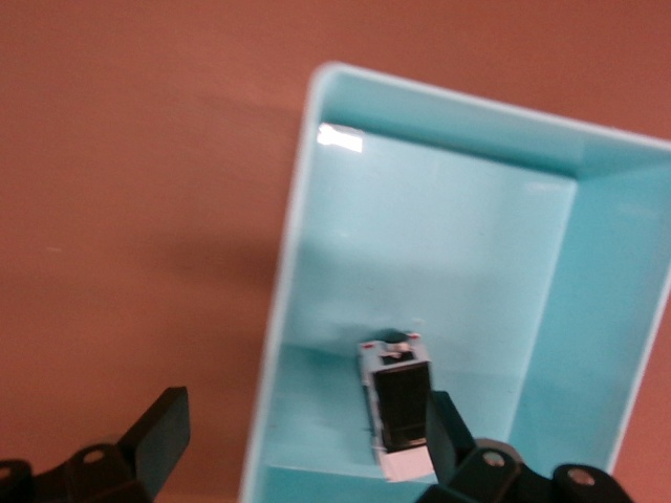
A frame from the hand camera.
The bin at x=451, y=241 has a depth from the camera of thirty-four centimetres.
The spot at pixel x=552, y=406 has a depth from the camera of thirty-three centimetres.
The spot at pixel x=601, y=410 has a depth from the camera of twenty-eight centimetres.
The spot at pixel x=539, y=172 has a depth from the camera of thirty-three centimetres.
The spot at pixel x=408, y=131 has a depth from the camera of thirty centimetres.
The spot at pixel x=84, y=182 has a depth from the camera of thirty centimetres.
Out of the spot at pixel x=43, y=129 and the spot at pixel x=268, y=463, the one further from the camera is the spot at pixel x=268, y=463.
